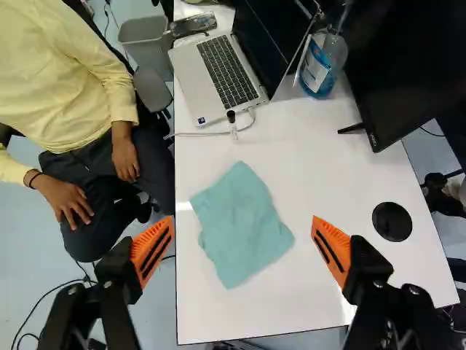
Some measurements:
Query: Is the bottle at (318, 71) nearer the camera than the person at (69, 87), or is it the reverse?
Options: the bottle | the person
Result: the bottle
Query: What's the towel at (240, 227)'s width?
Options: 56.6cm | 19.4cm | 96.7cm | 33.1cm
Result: 19.4cm
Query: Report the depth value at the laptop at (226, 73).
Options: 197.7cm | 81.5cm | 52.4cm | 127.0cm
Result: 52.4cm
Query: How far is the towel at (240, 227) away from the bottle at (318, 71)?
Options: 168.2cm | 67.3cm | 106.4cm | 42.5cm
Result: 42.5cm
